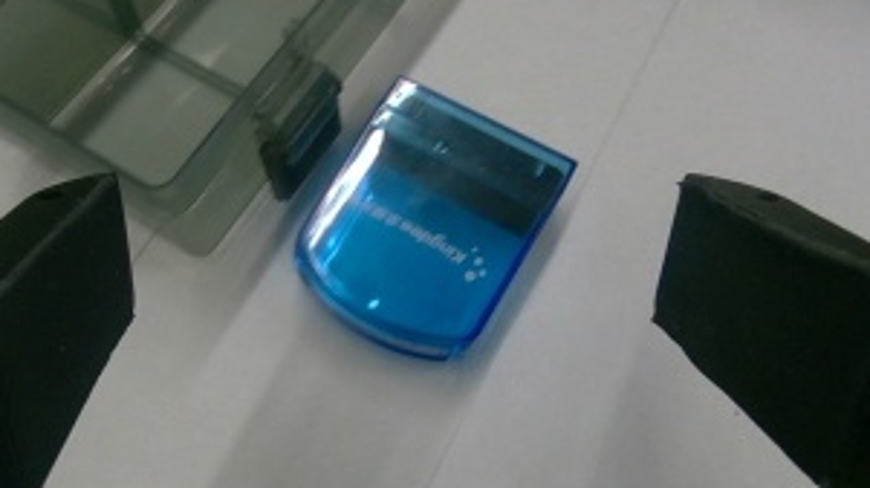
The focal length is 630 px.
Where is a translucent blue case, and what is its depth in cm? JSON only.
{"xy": [443, 194], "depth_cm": 14.9}
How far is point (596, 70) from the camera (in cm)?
18.8
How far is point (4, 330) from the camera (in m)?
0.06
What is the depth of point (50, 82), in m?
0.17
